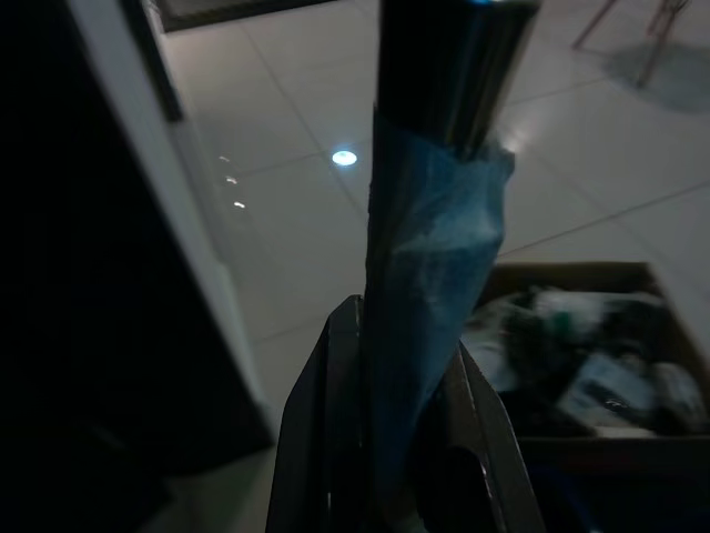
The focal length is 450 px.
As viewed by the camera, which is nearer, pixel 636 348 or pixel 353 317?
pixel 353 317

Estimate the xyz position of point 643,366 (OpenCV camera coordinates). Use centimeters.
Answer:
(44.4, 14.8, 65.8)

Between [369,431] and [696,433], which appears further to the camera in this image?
[696,433]

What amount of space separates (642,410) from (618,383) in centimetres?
4.7

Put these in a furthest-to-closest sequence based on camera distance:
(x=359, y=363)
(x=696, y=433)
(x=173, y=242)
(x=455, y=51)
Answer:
1. (x=696, y=433)
2. (x=173, y=242)
3. (x=359, y=363)
4. (x=455, y=51)

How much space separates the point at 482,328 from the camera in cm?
71.6

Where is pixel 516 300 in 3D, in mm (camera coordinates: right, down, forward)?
(272, 51, 723)

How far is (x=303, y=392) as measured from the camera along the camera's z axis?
0.243ft

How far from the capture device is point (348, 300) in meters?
0.09

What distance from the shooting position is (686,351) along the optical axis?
0.63 m

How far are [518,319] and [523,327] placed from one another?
0.02 m

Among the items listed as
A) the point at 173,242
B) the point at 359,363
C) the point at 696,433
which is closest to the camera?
the point at 359,363

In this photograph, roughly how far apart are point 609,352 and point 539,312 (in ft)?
0.41

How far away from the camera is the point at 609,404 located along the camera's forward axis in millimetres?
593

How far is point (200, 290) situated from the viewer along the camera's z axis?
1.287 feet

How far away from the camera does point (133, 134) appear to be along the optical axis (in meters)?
0.29

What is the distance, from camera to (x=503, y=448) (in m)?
0.07

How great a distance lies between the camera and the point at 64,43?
223mm

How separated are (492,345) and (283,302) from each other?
40.7 centimetres

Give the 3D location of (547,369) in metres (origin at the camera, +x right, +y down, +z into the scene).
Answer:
(0.270, 0.137, 0.602)

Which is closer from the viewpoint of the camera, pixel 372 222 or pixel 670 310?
pixel 372 222

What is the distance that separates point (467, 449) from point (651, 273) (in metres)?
0.78

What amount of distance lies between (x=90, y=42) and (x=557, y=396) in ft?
2.09
